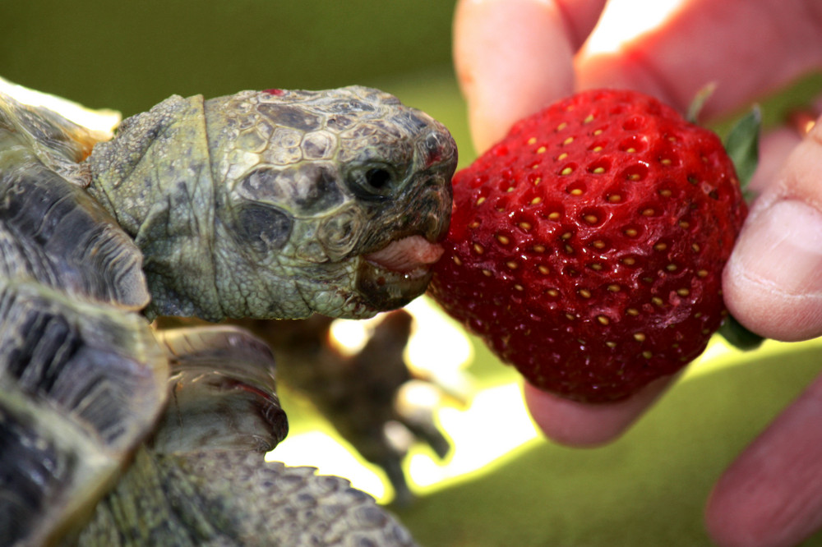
The red strawberry lies at roughly 141 millimetres from the camera.
In camera coordinates, the point at column 323, row 144 has a depth of 131 millimetres.
As the crow flies, the red strawberry at column 593, row 245 to the point at column 385, row 399 is 75 millimetres.
Looking through the camera, the point at column 385, row 399 is about 206 millimetres away.
As the crow flies, the point at column 548, row 71 to the point at column 589, row 340 is 55 millimetres.
Between the point at column 548, row 71 and the point at column 589, row 340, the greater distance from the camera belongs to the point at column 548, row 71.
